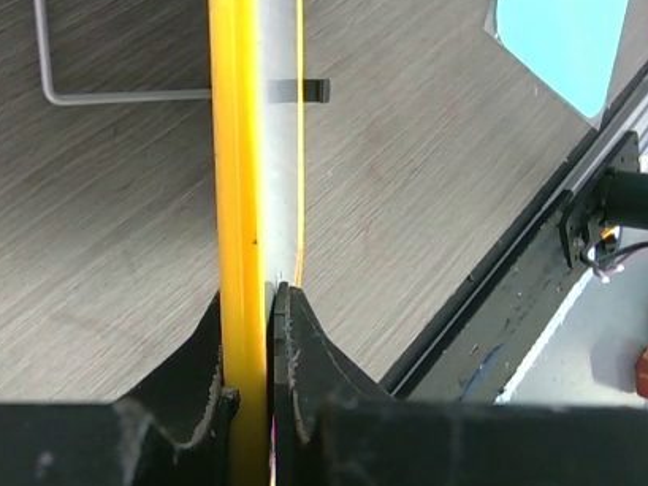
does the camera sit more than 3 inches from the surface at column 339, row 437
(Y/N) N
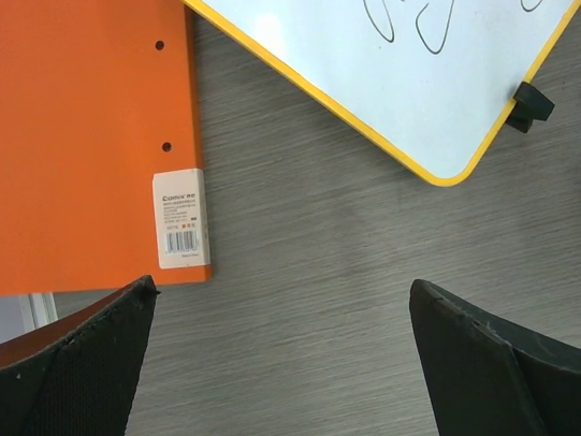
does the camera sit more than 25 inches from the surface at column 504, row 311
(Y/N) N
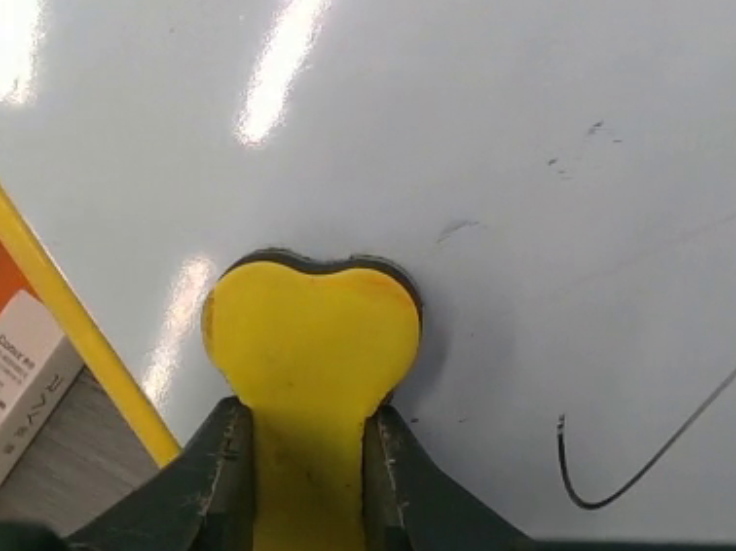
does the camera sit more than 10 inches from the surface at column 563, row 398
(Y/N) N
